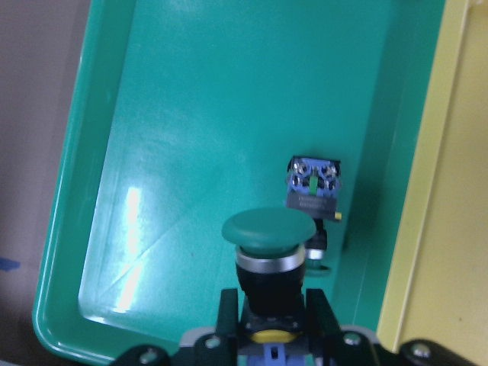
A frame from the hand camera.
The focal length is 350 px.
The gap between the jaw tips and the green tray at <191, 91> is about 17.6 centimeters.
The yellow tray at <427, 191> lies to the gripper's right.
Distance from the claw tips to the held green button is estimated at 4.3 centimeters.
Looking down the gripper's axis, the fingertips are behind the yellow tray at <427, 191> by 7.3 centimeters.
